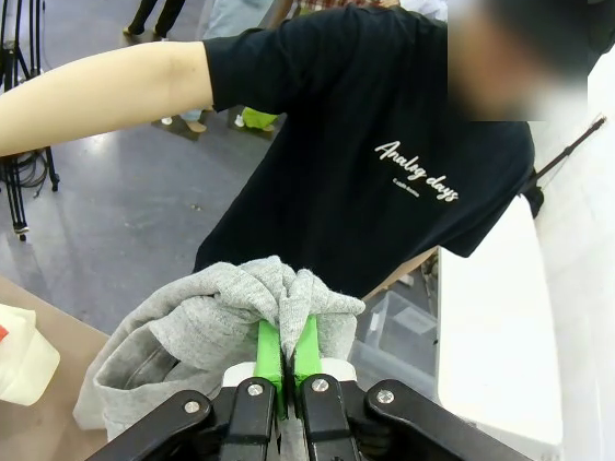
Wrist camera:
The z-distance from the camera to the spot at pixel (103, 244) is 156 centimetres.
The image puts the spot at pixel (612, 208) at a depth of 164 centimetres.
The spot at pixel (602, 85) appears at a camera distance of 202 centimetres.
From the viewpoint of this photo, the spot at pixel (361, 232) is 54 centimetres away.
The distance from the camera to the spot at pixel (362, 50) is 41 centimetres.
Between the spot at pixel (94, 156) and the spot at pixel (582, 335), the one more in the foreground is the spot at pixel (582, 335).
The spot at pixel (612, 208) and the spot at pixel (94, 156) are 266 centimetres apart.
